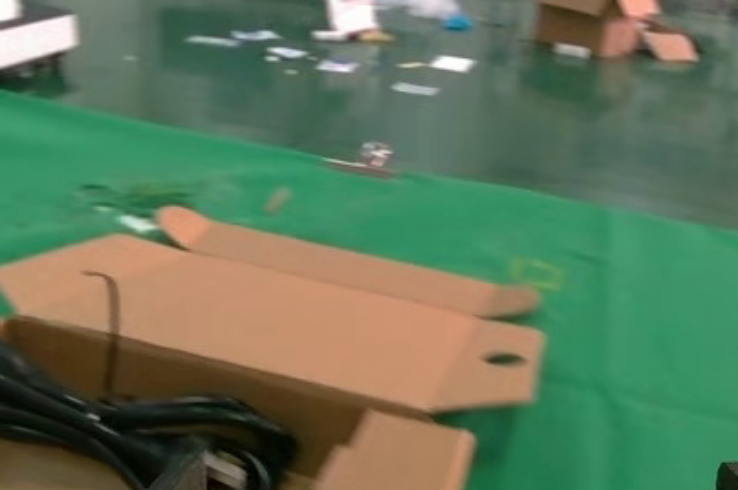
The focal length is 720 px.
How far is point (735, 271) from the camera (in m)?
0.599
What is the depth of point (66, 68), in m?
3.189
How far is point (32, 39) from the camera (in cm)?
289.1
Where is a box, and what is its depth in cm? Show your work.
Location: (599, 19)
Edge pixels: (538, 9), (639, 25)
Size in the image = sqrt((639 - 538)^2 + (25 - 9)^2) = 102 px
Physical size: about 57.1 cm
Distance from the camera = focal length * physical size / size in the image = 720 * 57.1 / 102 = 403.1 cm
